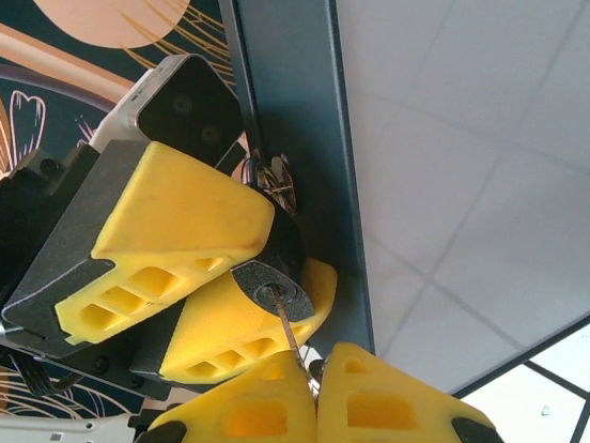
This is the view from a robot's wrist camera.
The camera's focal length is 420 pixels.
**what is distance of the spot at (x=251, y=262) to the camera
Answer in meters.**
0.098 meters

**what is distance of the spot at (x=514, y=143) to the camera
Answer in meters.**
0.128 meters

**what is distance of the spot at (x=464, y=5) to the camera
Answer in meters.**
0.104 meters

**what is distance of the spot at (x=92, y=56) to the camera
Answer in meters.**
0.631 meters

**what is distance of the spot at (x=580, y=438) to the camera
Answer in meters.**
0.193 meters

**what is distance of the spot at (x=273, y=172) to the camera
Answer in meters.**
0.138 meters

